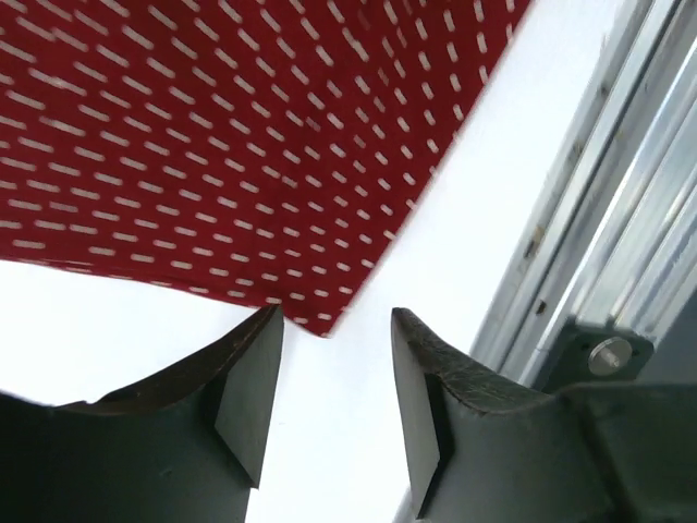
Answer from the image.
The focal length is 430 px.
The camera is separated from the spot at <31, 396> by 250 mm.
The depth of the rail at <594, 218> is 244 mm.
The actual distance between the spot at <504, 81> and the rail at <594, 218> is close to 98 mm.
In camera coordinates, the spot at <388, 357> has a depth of 269 mm.
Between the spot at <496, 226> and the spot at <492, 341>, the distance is 79 mm.
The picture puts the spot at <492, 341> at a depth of 273 mm.
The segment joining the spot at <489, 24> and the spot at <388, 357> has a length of 188 mm.
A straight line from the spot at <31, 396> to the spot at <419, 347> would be 260 mm long.
